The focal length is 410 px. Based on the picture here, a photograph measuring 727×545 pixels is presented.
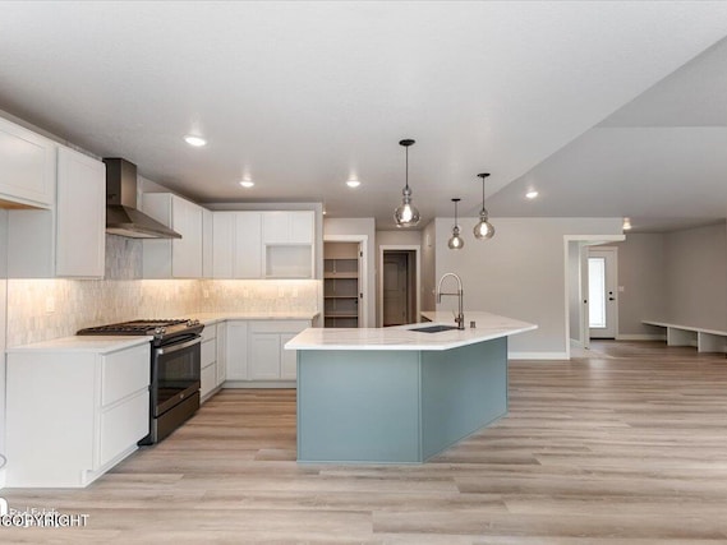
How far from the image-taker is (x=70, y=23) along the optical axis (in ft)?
5.58

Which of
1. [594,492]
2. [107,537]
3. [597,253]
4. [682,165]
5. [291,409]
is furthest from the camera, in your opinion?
[597,253]

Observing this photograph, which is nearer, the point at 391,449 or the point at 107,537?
the point at 107,537

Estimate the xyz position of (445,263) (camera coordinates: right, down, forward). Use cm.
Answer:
(135, -15, 689)

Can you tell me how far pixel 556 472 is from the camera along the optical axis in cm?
284

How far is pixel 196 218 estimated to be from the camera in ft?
15.8

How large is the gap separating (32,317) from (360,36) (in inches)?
111

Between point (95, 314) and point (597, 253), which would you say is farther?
point (597, 253)

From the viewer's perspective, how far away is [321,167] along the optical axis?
394 cm

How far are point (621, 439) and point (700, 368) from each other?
13.2 feet

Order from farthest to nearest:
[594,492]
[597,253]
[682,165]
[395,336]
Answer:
[597,253], [682,165], [395,336], [594,492]

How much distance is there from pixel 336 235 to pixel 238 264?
2180mm

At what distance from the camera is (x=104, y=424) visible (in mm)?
2681

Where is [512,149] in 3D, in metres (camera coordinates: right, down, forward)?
(1.21, -0.99, 3.38)

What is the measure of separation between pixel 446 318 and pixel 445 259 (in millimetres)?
2157

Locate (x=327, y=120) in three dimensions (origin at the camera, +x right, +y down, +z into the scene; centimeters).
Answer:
(-24, -101, 276)

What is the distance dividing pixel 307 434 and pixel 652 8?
9.93 feet

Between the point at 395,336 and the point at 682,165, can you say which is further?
the point at 682,165

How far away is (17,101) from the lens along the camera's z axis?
248cm

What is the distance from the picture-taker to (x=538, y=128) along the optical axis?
289 cm

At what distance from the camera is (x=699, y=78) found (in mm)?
2683

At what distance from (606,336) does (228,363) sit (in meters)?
8.11

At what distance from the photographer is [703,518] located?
91.0 inches
